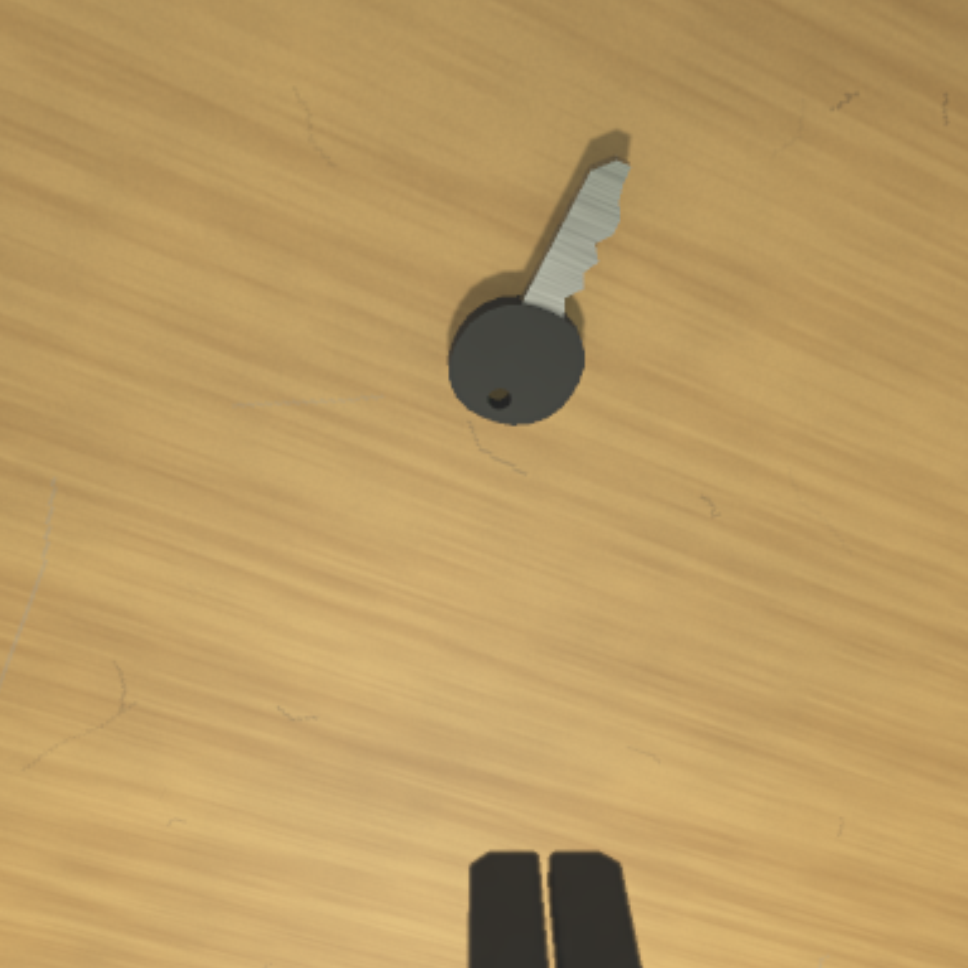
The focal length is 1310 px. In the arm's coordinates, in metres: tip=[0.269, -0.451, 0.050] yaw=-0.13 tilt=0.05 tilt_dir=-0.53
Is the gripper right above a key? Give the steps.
Key: at (538, 321)
Where the gripper would land: (463, 303)
Offset right in the image ≈ 0.011 m
Offset up in the image ≈ -0.003 m
Image right, in the arm's axes = (cos(yaw), sin(yaw)) = (cos(-0.13), sin(-0.13)) = (0.992, -0.130)
Image up, in the arm's axes = (-sin(yaw), cos(yaw)) = (0.130, 0.992)
Move = offset right * image right + offset up * image up = 0.011 * (0.992, -0.130) + (-0.003) * (0.130, 0.992) = (0.011, -0.004) m
Goal = tip + move = (0.269, -0.451) + (0.011, -0.004) = (0.280, -0.455) m
Distance to move = sqrt(0.011^2 + (-0.004)^2) = 0.012 m
Lined up (within 0.02 m)? 0.012 < 0.02, so yes
